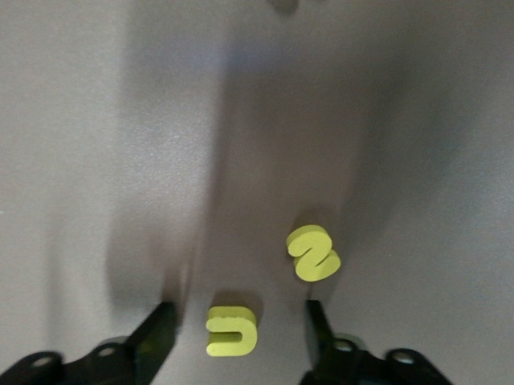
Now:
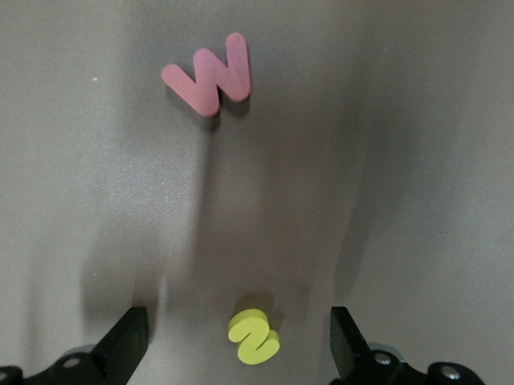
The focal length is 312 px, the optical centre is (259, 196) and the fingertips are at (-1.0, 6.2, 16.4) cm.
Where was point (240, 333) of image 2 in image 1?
[300, 247]
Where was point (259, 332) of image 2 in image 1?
[321, 247]
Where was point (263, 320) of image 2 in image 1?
[326, 235]
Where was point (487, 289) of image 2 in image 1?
out of view
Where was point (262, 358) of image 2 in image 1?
[321, 275]
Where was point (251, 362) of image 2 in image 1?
[310, 279]
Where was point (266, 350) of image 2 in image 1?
[326, 267]
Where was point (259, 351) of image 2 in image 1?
[319, 268]
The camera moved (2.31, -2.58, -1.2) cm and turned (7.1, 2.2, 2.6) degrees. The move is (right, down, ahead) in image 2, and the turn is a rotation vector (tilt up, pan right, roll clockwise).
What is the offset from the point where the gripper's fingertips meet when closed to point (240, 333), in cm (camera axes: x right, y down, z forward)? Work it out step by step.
In image 1: (300, 247)
Lens distortion: small
With the camera's turn undone = (300, 247) rotated by (-7.1, -2.2, -2.6) degrees = (292, 286)
Shift in x = 292 − 240 = 52 px
Pixels from centre = 292 − 259 = 33 px
Depth = (focal length × move right − pixels from centre × move ahead) / shift = (312 × 2.31 − 33 × (-1.2)) / 52 = (720.72 − (-39.6)) / 52 = 760.32 / 52 = 14.6 cm
Right of the camera = (x − centre x) × depth / focal length = (240 − 259) × 14.6 / 312 = -0.9 cm
Down from the camera = (y − centre y) × depth / focal length = (333 − 196) × 14.6 / 312 = 6.4 cm
Offset = (right, down, depth) − fingertips = (-0.9, 6.4, 14.6) − (-1.0, 6.2, 16.4) = (0.1, 0.2, -1.8) cm
Between the fingers? yes
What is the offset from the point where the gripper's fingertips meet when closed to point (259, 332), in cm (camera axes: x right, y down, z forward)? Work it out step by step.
In image 1: (321, 247)
Lens distortion: small
With the camera's turn undone = (321, 247) rotated by (-7.1, -2.2, -2.6) degrees = (313, 285)
Shift in x = 313 − 259 = 54 px
Pixels from centre = 313 − 259 = 54 px
Depth = (focal length × move right − pixels from centre × move ahead) / shift = (312 × 2.31 − 54 × (-1.2)) / 54 = (720.72 − (-64.8)) / 54 = 785.52 / 54 = 14.5 cm
Right of the camera = (x − centre x) × depth / focal length = (259 − 259) × 14.5 / 312 = 0.0 cm
Down from the camera = (y − centre y) × depth / focal length = (332 − 196) × 14.5 / 312 = 6.3 cm
Offset = (right, down, depth) − fingertips = (0.0, 6.3, 14.5) − (-1.0, 6.2, 16.4) = (1.0, 0.1, -1.9) cm
Between the fingers? yes
